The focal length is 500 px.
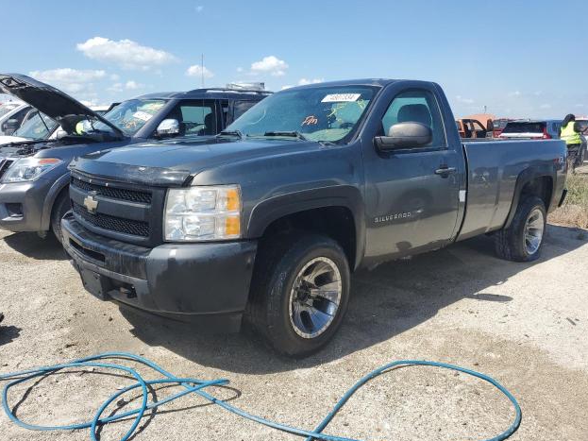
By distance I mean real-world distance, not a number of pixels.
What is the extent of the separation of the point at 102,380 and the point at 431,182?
2839mm

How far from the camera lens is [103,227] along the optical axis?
10.6 ft

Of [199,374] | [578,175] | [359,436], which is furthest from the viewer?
[578,175]

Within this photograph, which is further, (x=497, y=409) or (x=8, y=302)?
(x=8, y=302)

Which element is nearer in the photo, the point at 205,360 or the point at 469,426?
the point at 469,426

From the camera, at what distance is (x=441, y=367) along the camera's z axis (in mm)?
3268

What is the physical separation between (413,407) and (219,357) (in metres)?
1.32

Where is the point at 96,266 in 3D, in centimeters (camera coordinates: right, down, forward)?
(-124, 29, 311)

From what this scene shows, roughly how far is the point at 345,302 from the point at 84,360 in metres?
1.81

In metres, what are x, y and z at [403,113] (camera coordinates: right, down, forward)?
(0.92, -0.90, 4.17)

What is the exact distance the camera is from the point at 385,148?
365 cm

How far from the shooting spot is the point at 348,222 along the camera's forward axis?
139 inches

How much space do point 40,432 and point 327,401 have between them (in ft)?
5.07

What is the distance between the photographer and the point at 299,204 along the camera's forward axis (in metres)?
3.11

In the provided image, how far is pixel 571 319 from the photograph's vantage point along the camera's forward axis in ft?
13.5

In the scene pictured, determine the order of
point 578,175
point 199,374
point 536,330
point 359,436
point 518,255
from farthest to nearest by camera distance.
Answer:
point 578,175, point 518,255, point 536,330, point 199,374, point 359,436

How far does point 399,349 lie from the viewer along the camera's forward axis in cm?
352

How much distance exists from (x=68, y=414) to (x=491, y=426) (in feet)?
7.59

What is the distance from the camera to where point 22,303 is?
4349mm

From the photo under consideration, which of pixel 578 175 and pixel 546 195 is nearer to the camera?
pixel 546 195

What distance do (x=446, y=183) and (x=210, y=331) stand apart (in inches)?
94.6

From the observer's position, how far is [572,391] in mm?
3020

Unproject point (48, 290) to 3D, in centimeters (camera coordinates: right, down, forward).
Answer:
(-229, 65, 464)
